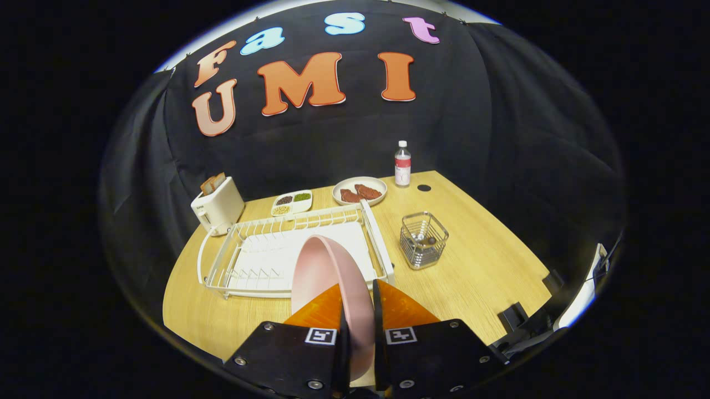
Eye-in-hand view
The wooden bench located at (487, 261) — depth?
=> 31.1 centimeters
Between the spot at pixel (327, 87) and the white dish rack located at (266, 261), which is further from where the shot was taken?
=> The spot at pixel (327, 87)
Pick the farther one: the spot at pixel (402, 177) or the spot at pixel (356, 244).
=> The spot at pixel (402, 177)
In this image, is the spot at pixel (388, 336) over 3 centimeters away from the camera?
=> Yes
